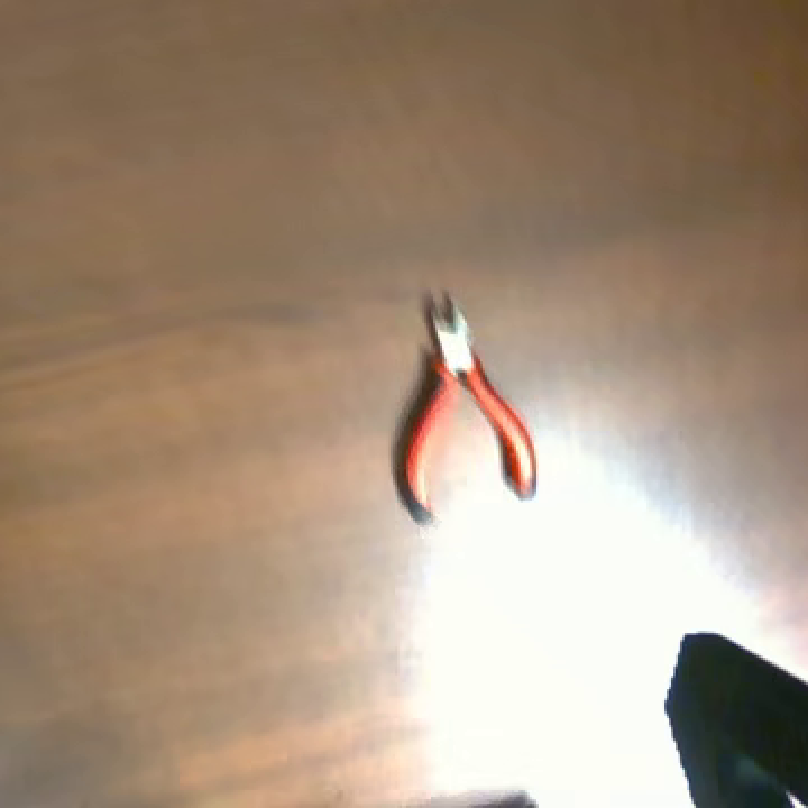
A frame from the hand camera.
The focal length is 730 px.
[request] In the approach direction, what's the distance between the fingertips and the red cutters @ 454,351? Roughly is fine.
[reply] ~28 centimetres.
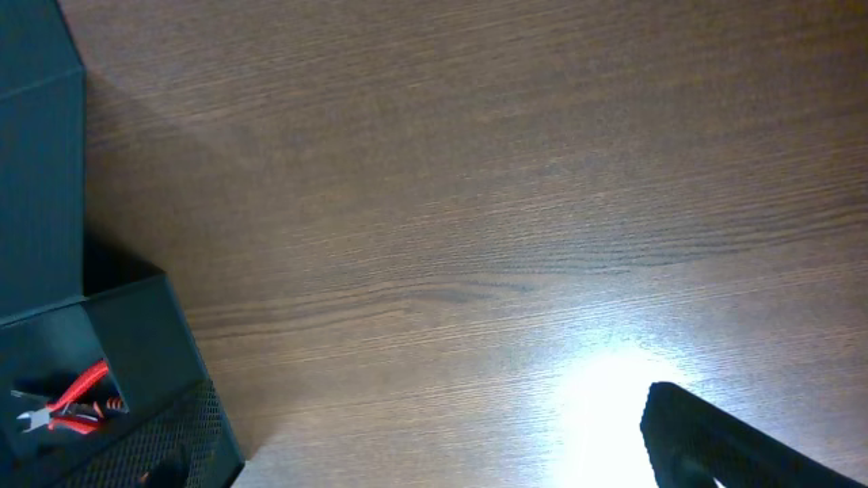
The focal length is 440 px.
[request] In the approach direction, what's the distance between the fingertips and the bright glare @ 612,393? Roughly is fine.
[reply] ~21 centimetres.
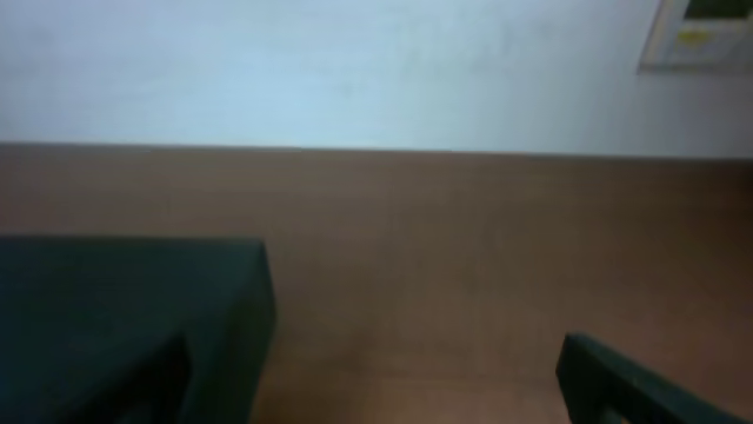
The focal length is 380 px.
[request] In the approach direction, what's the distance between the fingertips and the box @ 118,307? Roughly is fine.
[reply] ~10 centimetres.
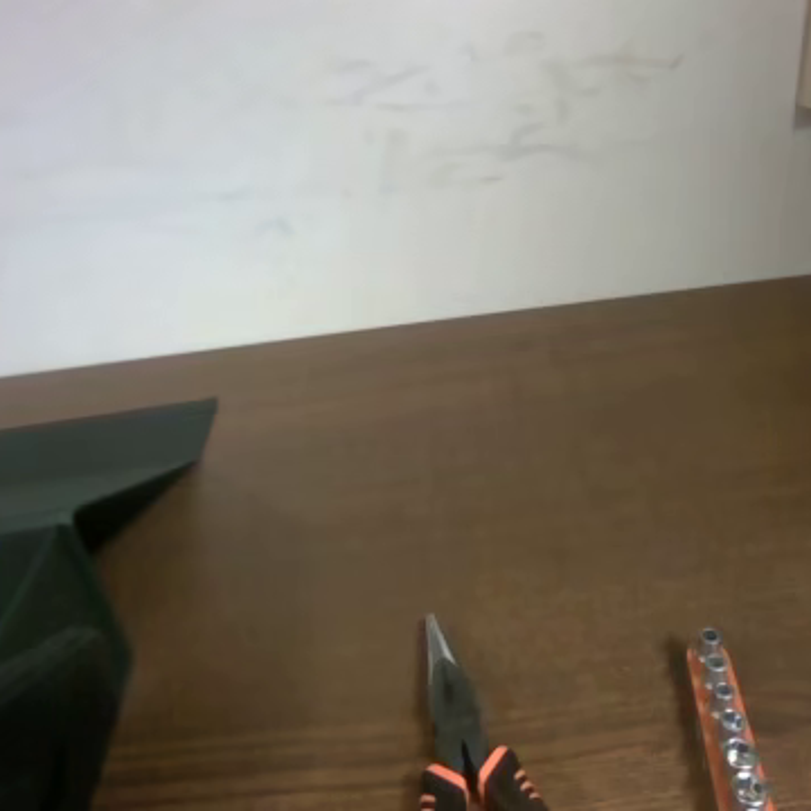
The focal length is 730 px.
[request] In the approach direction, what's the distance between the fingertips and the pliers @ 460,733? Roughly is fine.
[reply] ~13 centimetres.
